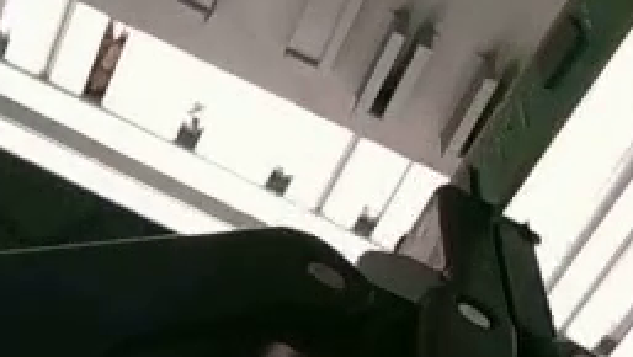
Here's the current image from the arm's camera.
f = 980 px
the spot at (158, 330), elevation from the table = 11in
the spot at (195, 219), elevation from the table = 0in
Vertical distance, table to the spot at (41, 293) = 11in
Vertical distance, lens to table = 14in
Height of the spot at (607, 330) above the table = 0in
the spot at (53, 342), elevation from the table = 11in
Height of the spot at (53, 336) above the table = 11in
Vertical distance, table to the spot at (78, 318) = 11in
